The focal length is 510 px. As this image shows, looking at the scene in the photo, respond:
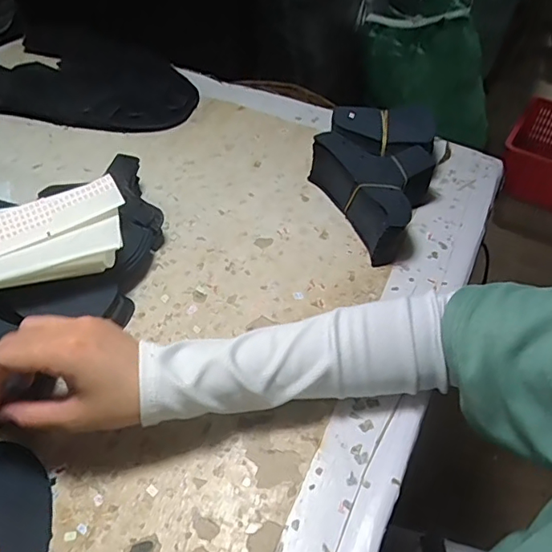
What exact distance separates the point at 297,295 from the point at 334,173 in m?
0.141

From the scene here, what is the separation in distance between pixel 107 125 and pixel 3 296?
0.278 meters

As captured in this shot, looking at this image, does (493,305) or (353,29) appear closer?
(493,305)

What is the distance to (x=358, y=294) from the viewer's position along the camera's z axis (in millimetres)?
471

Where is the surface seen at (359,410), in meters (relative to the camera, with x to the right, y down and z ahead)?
(0.064, 0.104, 0.397)

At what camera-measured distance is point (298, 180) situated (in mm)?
572

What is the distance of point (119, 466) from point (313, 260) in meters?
0.247

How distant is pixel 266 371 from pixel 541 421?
0.566ft

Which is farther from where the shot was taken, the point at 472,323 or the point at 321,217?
the point at 321,217

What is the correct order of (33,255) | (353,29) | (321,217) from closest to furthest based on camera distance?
1. (33,255)
2. (321,217)
3. (353,29)

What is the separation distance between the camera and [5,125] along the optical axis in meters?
0.628

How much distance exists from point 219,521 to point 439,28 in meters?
1.607

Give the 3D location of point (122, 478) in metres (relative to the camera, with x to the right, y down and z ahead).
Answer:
(-0.108, 0.143, 0.361)

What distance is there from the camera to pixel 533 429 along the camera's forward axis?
0.307m

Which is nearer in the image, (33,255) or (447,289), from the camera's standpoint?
(33,255)

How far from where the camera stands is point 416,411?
1.303ft

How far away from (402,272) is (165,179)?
27.6 centimetres

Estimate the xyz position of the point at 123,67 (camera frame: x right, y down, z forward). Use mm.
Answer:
(-196, -267, 659)

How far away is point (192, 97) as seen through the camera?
667mm

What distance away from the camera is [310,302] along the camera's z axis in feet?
1.521

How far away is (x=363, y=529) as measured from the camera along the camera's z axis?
1.124 ft

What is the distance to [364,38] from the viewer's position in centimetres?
166.7

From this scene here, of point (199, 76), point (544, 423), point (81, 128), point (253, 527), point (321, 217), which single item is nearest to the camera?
point (544, 423)
